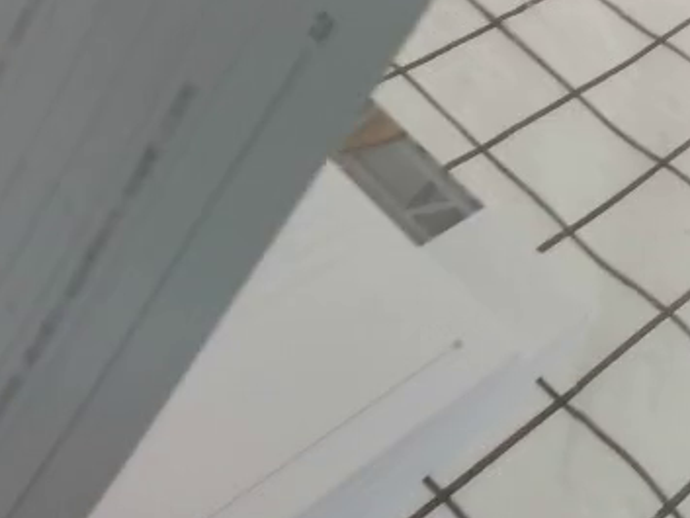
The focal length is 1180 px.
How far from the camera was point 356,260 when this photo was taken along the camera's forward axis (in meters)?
0.334

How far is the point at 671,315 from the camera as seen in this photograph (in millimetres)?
361

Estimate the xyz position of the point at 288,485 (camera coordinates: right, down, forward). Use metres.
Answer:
(-0.014, 0.055, 0.286)

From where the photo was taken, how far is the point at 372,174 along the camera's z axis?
0.358 metres

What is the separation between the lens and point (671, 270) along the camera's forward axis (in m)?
0.373

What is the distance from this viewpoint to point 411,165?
14.40 inches

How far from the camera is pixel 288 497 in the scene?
0.931 ft

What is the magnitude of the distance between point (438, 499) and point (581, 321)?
0.075 meters

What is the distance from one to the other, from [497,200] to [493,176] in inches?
0.41

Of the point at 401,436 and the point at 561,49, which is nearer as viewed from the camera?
the point at 401,436

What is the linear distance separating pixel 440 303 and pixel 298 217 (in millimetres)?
48

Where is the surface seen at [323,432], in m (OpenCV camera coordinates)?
(-0.005, 0.044, 0.297)

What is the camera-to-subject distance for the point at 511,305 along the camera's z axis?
0.340 m

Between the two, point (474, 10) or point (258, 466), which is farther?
point (474, 10)

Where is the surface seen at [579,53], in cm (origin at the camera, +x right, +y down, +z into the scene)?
(8.5, -7.5, 43.0)

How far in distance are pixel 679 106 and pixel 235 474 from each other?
228 mm

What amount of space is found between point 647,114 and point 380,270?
0.139m

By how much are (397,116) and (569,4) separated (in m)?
0.103

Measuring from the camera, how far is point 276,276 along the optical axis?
32.3cm

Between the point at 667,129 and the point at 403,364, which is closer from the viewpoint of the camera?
the point at 403,364

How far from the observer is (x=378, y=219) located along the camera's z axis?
0.346 m
